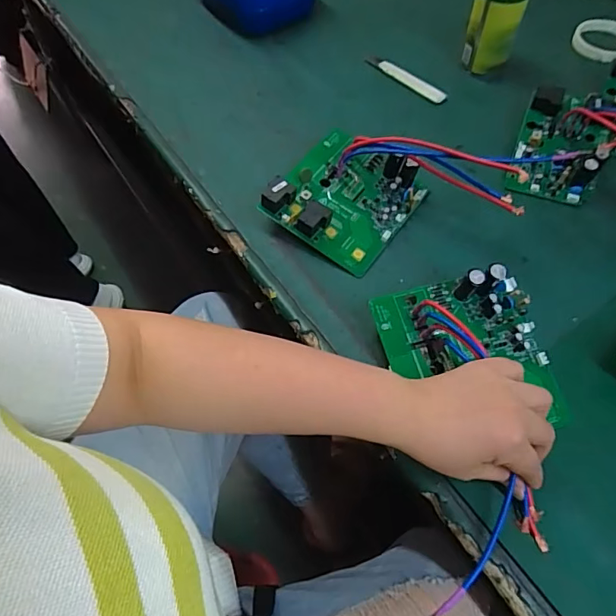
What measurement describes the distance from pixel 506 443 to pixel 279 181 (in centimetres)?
34.5

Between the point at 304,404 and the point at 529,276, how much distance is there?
30.4 centimetres

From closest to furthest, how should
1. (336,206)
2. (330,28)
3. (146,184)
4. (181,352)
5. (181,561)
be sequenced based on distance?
(181,561) → (181,352) → (336,206) → (330,28) → (146,184)

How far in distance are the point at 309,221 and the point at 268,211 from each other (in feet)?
0.168

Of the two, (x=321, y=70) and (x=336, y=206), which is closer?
(x=336, y=206)

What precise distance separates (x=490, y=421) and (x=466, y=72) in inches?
21.94

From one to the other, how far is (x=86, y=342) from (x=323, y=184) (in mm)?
347

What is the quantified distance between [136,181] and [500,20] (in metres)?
1.062

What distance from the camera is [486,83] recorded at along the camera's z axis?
680 millimetres

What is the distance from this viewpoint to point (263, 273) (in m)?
0.518

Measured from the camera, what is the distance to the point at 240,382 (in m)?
0.339

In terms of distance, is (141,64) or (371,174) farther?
(141,64)

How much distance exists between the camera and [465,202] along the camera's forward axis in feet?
1.852

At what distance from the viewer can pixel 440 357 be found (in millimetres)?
433

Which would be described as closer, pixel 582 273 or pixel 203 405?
pixel 203 405

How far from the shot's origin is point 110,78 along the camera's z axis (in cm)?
70.9

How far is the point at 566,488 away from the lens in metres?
0.383

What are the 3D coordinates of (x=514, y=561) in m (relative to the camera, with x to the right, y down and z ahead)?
(0.157, 0.193, 0.361)

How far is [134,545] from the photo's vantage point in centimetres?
21.9

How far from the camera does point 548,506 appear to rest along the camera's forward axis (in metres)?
0.376

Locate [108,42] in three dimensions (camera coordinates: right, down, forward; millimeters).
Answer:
(-336, -447, 824)

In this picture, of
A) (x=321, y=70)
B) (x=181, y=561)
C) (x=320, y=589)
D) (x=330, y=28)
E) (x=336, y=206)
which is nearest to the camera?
(x=181, y=561)

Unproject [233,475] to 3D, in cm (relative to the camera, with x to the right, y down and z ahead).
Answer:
(-17.6, 39.6, 113.4)
